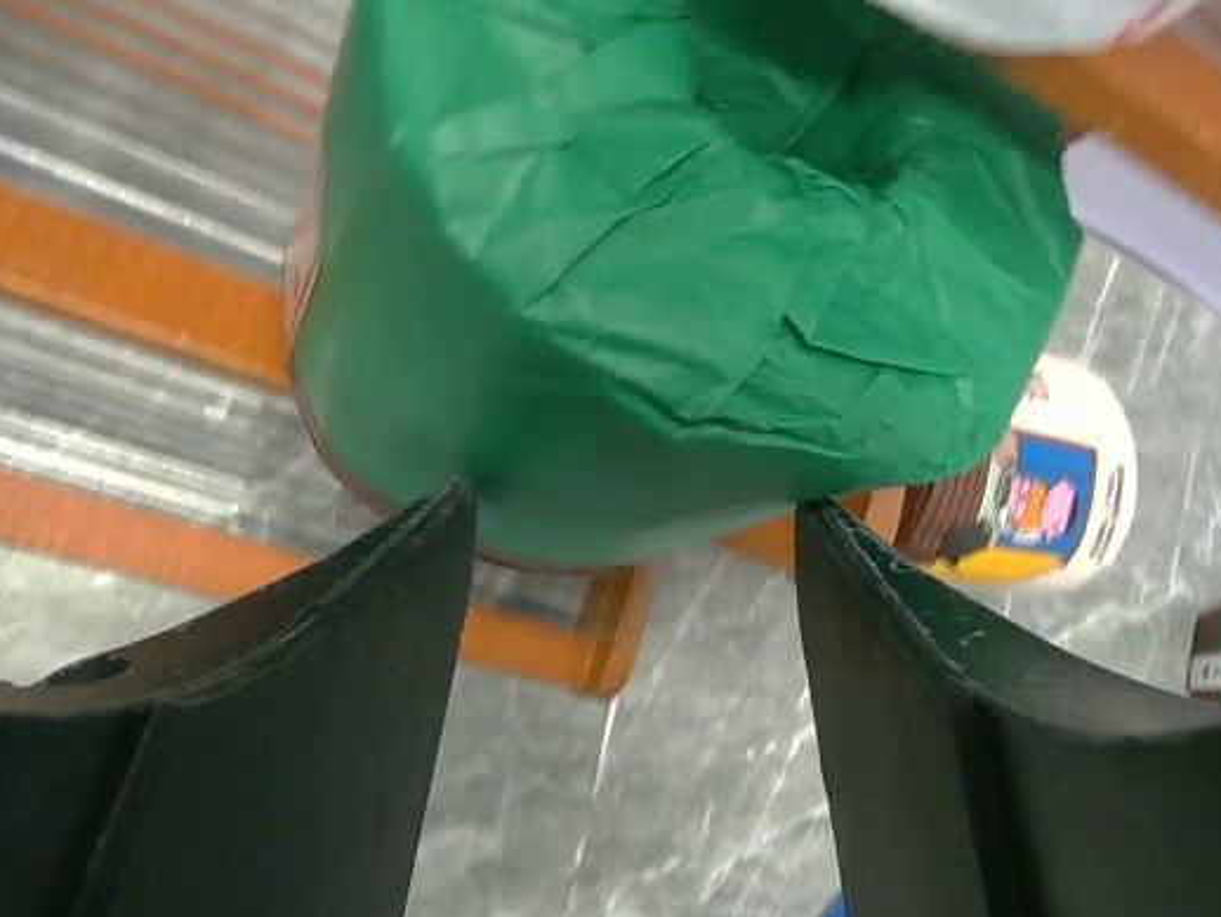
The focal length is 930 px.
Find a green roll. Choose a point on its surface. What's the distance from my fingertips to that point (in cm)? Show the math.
Where the fingertips would meet: at (631, 511), depth ≈ 14.9 cm
Green roll: at (696, 248), depth ≈ 10.6 cm
Ahead = object depth − fingertip depth = 10.6 − 14.9 = -4.3 cm
Right of the fingertips ≈ 0.9 cm
Down from the fingertips ≈ -3.5 cm
Straight-line distance = √(ahead² + right² + down²) = √((-4.3)² + 0.9² + (-3.5)²) = 5.6 cm
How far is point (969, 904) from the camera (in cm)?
6.7
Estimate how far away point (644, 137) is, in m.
0.11
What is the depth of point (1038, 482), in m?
0.36
